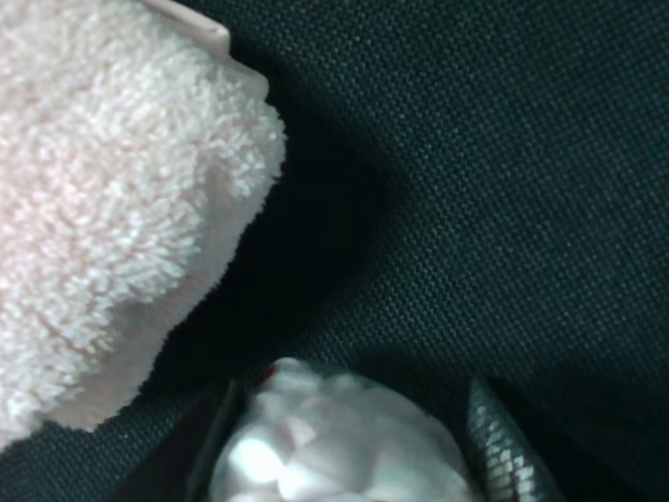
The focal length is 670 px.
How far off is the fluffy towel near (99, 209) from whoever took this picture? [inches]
3.7 inches.
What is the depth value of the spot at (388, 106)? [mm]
162 millimeters.
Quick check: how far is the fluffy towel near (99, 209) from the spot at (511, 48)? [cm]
10.8 centimeters.
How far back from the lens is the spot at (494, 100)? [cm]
16.1 centimeters.
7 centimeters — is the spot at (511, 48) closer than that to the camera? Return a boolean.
False
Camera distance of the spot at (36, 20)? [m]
0.096 meters.
